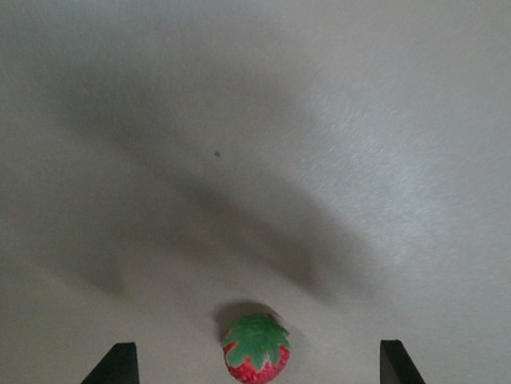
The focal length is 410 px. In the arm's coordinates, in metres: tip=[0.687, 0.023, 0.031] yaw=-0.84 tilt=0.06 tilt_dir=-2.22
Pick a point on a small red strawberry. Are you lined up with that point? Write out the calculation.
Small red strawberry: at (254, 342)
Where the gripper would land: (261, 327)
Offset right in the picture ≈ -0.003 m
Offset up in the picture ≈ -0.004 m
Picture right, in the arm's axes = (cos(yaw), sin(yaw)) = (cos(-0.84), sin(-0.84)) = (0.667, -0.745)
Picture up, in the arm's axes = (-sin(yaw), cos(yaw)) = (0.745, 0.667)
Move = offset right × picture right + offset up × picture up = -0.003 × (0.667, -0.745) + (-0.004) × (0.745, 0.667) = (-0.005, 0.000) m
New position = tip + move = (0.687, 0.023) + (-0.005, 0.000) = (0.682, 0.023) m
Distance to move = √((-0.005)² + 0.000²) = 0.005 m
Lined up (within 0.02 m)? 0.005 < 0.02, so yes
